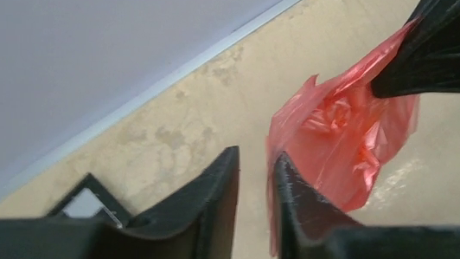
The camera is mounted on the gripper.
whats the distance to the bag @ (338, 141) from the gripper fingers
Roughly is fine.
5 centimetres.
